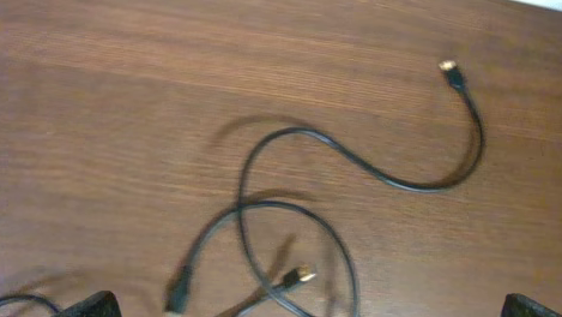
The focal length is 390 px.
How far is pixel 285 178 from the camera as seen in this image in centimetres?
36.1

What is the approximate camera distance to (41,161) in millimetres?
344

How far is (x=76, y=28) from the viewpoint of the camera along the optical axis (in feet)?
1.190

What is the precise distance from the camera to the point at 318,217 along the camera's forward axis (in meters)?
0.357

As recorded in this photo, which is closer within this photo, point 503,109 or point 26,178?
point 26,178

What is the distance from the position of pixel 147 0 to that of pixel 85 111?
11.6cm

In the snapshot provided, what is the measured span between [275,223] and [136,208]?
0.398 ft

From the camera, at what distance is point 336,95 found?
37.6 cm

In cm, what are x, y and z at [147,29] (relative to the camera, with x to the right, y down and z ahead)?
(-12.0, -11.8, 36.8)

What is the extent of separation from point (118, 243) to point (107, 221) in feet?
0.068

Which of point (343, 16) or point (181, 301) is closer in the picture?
point (181, 301)

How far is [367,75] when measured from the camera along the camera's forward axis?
15.03 inches

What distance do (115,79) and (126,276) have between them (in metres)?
0.172

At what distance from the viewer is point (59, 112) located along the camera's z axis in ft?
1.153

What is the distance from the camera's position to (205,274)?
343 millimetres

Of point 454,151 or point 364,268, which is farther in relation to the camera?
point 454,151

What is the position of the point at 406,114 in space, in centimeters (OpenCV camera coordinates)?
(12.6, -4.4, 38.0)

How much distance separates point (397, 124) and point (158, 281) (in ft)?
0.862

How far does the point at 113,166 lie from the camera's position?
1.145 ft

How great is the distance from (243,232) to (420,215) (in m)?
0.169

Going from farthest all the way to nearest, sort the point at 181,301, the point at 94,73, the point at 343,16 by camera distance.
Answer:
the point at 343,16 > the point at 94,73 > the point at 181,301

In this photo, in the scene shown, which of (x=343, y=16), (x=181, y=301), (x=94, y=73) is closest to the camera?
(x=181, y=301)

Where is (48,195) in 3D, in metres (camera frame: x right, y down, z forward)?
(-0.195, 0.031, 0.341)
